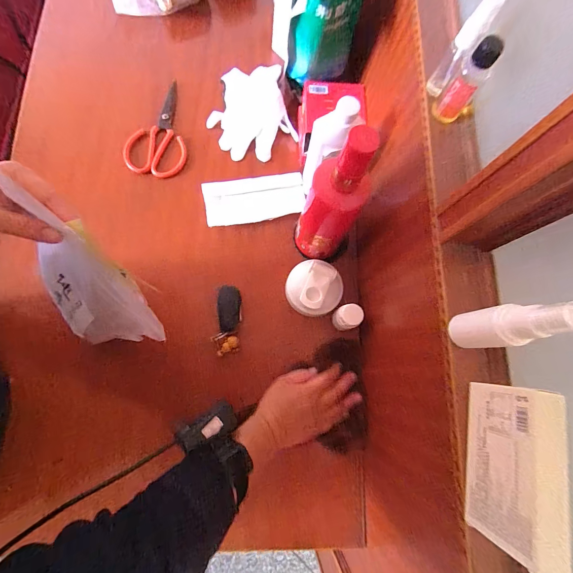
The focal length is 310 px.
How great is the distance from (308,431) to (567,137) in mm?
414

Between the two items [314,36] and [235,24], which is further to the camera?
[235,24]

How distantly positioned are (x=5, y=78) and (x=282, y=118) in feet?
3.259

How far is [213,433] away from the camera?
360 millimetres

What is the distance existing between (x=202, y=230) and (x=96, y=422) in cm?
32.0

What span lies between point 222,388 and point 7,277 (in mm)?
356

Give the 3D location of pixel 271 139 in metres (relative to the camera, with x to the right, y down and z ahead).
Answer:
(-0.027, -0.265, 0.553)

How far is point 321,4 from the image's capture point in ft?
1.359

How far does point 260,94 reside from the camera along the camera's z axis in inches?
21.42

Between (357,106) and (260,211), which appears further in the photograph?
(260,211)

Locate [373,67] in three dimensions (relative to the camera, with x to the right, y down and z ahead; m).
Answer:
(0.142, -0.358, 0.503)

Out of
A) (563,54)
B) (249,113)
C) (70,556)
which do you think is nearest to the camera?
(563,54)

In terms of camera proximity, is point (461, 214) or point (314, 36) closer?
point (461, 214)

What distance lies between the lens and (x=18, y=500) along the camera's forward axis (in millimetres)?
369

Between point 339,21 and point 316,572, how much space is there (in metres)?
1.485

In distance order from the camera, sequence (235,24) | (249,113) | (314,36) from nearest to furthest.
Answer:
(314,36) < (249,113) < (235,24)

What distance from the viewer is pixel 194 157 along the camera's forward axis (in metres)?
0.547

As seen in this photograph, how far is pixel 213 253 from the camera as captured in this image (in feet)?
1.639

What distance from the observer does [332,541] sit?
424 mm

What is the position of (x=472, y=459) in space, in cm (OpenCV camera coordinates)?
(14.9, 13.8, 24.6)

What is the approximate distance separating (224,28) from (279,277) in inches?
25.31

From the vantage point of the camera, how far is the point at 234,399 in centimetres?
46.8

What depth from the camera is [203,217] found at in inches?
19.93
